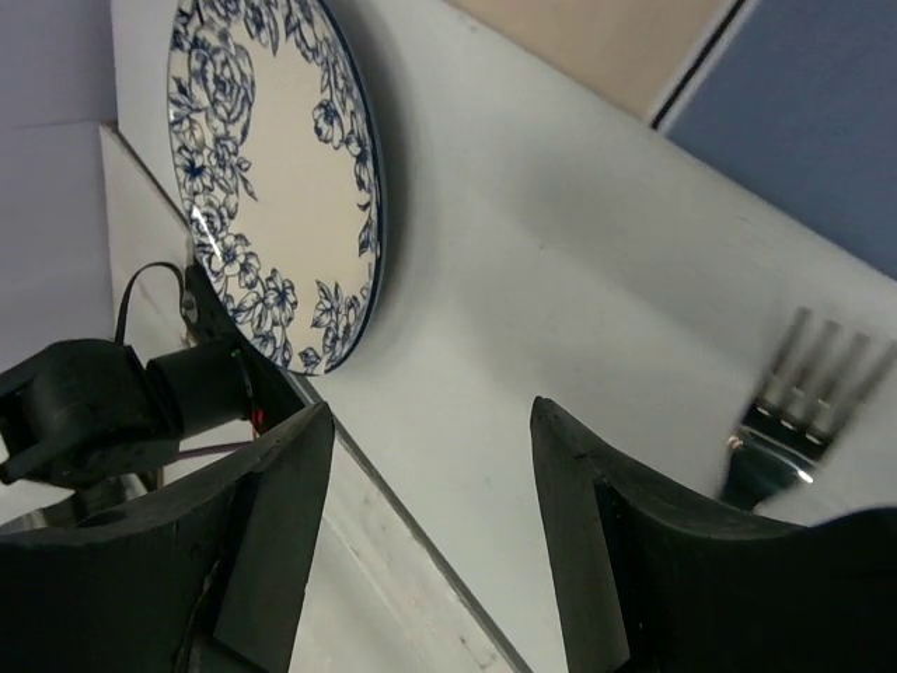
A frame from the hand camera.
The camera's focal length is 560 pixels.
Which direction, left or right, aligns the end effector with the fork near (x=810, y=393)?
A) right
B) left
A)
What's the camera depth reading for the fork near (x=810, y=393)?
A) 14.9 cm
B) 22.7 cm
A)
